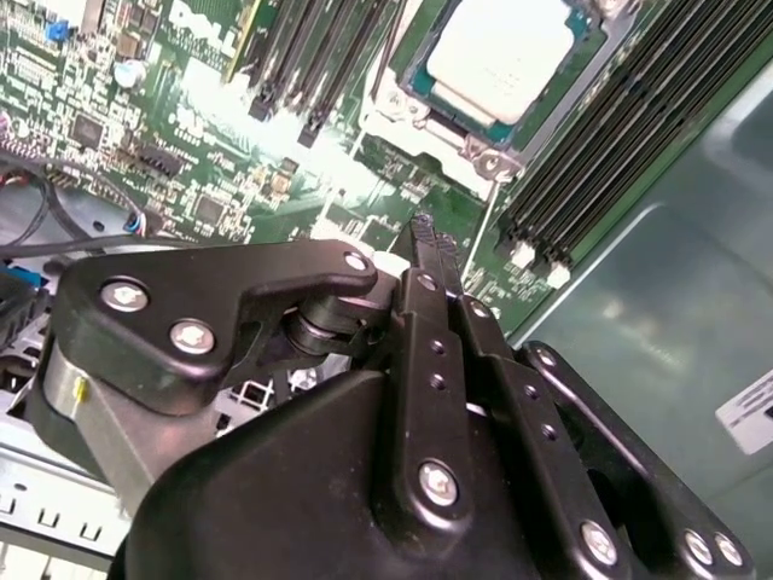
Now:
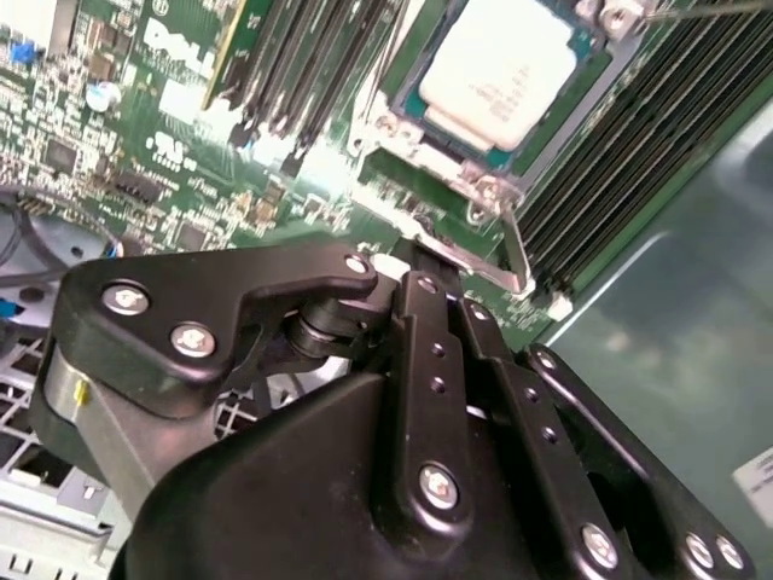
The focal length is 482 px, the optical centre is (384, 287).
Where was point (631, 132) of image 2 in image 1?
[625, 107]
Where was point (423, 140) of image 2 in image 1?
[429, 116]
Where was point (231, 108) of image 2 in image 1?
[250, 83]
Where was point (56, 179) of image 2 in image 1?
[82, 153]
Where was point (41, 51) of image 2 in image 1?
[73, 29]
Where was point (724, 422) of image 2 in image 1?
[708, 369]
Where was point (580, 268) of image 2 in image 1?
[578, 239]
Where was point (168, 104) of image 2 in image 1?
[190, 81]
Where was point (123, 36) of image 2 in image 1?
[150, 16]
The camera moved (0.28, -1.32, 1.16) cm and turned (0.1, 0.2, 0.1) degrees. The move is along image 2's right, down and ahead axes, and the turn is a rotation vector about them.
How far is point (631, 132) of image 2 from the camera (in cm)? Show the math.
Same point in image 1: (625, 107)
Lens distortion: small
Without the rotation = (625, 107) rotated by (-0.1, -0.2, -0.1) degrees = (622, 108)
Parallax in y = 108 - 132 = -24 px
Pixels from centre = 108 - 287 = -179 px
Depth = (focal length * move down - pixels from centre * move ahead) / parallax = (482 * (-1.32) - (-179) * 1.16) / (-24) = (-636.24 - (-207.64)) / (-24) = -428.6 / (-24) = 17.9 cm
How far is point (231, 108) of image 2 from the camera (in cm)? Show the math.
Same point in image 1: (250, 83)
Lens distortion: small
Without the rotation = (250, 83) rotated by (-0.1, -0.2, -0.1) degrees = (248, 84)
Parallax in y = 84 - 108 = -24 px
Pixels from centre = 84 - 287 = -203 px
Depth = (focal length * move down - pixels from centre * move ahead) / parallax = (482 * (-1.32) - (-203) * 1.16) / (-24) = (-636.24 - (-235.48)) / (-24) = -400.76 / (-24) = 16.7 cm
